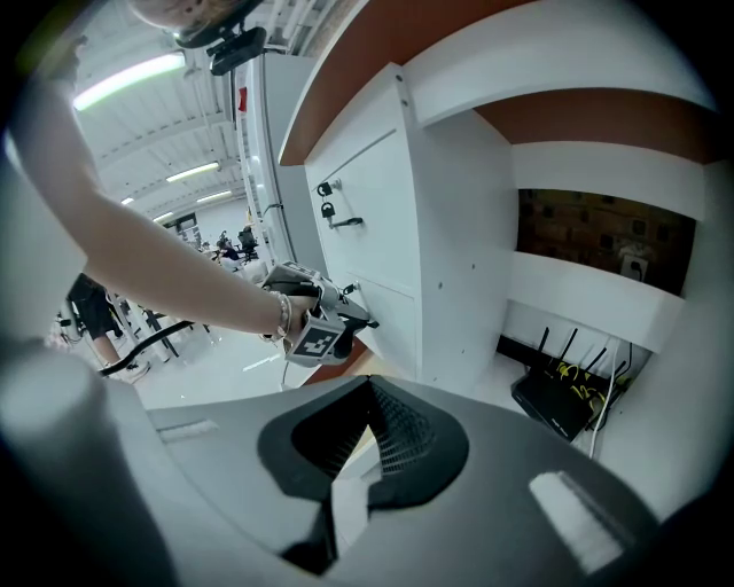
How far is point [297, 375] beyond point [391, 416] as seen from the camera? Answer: 579 mm
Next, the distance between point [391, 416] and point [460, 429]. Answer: 39 mm
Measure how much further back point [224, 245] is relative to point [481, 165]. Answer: 3435 mm
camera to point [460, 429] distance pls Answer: 51 mm
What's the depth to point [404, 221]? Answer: 177 mm
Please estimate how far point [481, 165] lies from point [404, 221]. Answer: 184 mm
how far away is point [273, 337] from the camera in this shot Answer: 188 mm
